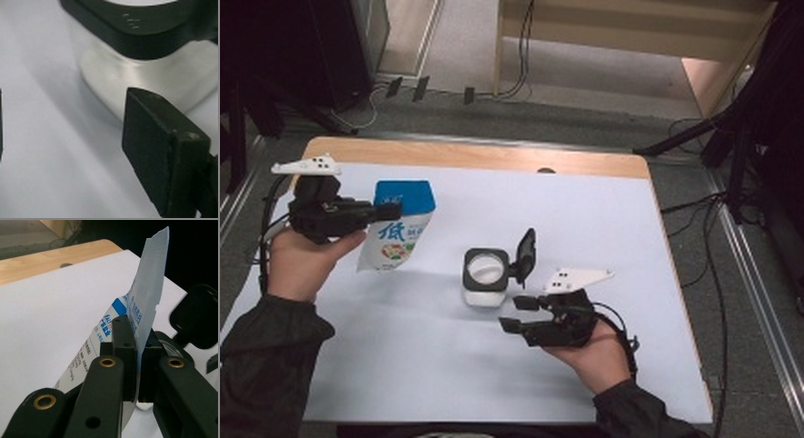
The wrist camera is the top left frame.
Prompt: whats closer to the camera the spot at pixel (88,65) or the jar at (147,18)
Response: jar at (147,18)

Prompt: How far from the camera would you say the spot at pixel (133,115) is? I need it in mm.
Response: 100

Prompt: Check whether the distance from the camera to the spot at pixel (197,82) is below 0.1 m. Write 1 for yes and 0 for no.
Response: 0

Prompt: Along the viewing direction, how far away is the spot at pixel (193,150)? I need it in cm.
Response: 7.9

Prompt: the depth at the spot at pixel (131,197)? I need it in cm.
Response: 16.6

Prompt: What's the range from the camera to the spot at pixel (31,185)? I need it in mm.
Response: 172

